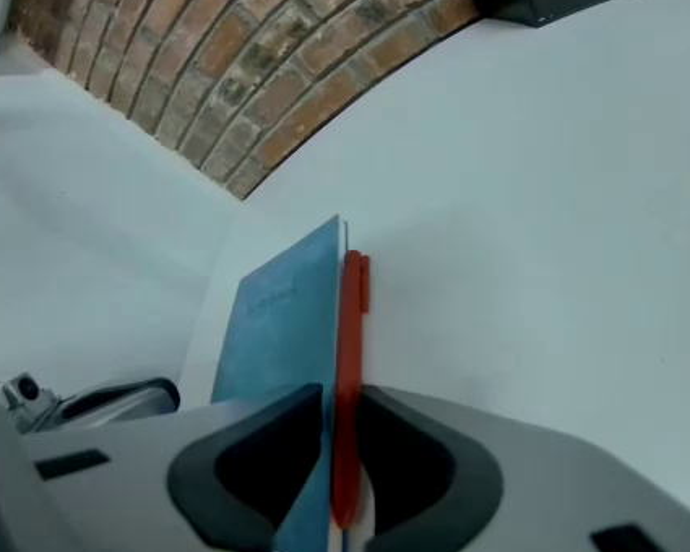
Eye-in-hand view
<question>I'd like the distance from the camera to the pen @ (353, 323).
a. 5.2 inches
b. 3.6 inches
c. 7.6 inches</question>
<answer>a</answer>
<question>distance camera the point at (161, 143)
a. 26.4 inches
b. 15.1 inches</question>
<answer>b</answer>
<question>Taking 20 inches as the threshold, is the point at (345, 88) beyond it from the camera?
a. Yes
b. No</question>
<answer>b</answer>
